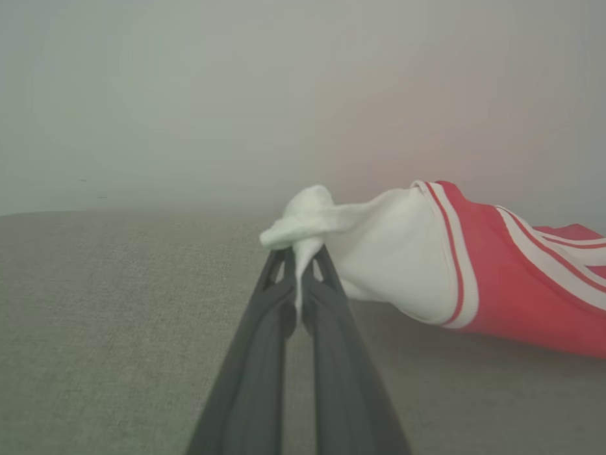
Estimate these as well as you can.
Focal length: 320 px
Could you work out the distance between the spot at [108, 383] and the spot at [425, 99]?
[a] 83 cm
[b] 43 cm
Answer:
[b] 43 cm
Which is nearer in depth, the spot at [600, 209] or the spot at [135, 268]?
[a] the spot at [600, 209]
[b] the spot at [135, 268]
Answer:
[b] the spot at [135, 268]
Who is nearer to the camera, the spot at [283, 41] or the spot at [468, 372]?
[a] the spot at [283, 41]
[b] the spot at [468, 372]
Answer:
[b] the spot at [468, 372]
